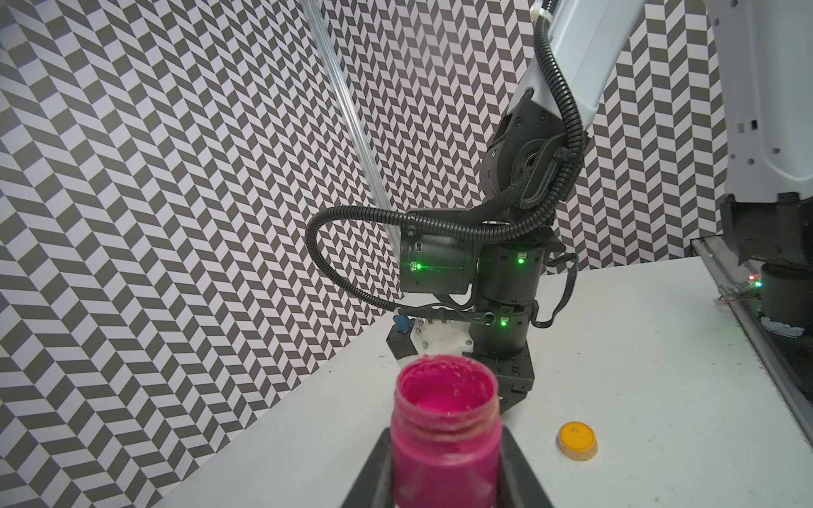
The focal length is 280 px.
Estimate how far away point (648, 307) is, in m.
0.41
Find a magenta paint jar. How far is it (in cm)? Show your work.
Pixel: (447, 426)
Opposite edges: (391, 431), (501, 431)
Span in the image = 501 - 391 = 110 px
Real span ≈ 2.8 cm
Distance from the camera = focal length * real span / span in the image = 280 * 2.8 / 110 = 7.1 cm
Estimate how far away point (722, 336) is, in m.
0.32
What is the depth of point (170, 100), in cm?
47.9
